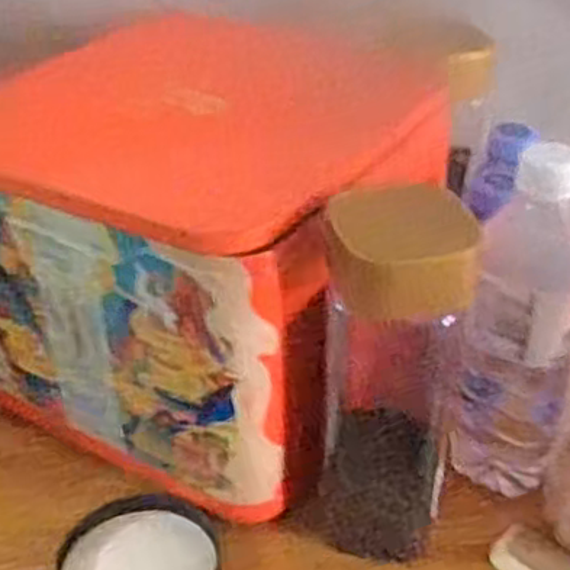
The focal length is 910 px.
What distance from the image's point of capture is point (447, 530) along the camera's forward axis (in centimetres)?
51.1

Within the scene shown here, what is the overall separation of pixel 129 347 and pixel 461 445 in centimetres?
20.9

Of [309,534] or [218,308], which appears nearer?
[218,308]

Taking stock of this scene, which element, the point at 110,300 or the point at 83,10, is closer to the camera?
the point at 110,300

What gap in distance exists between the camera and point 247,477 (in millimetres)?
484

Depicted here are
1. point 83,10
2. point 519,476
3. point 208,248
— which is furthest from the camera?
point 83,10

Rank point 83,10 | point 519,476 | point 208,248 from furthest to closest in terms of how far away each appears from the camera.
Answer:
point 83,10 > point 519,476 > point 208,248

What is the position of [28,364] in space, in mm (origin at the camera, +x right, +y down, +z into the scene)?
(-148, 46, 538)

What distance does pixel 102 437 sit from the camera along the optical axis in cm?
53.2

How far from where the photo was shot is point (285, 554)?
0.496 metres

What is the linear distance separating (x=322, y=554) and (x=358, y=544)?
0.021 meters

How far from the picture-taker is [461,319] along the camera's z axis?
0.497m

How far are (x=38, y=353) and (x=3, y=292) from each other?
4.0 centimetres

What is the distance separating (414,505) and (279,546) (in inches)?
3.10

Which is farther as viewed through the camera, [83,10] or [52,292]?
[83,10]

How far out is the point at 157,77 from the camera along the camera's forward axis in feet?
1.779

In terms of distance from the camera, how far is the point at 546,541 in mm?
499

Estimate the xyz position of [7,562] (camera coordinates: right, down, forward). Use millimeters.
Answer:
(-148, 149, 498)

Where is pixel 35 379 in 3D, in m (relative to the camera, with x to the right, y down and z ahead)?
(-0.146, 0.055, 0.545)

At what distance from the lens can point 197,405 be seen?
0.467 metres

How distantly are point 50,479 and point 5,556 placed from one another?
0.171ft

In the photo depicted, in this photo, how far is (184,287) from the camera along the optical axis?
16.67 inches

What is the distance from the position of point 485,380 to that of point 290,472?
121mm
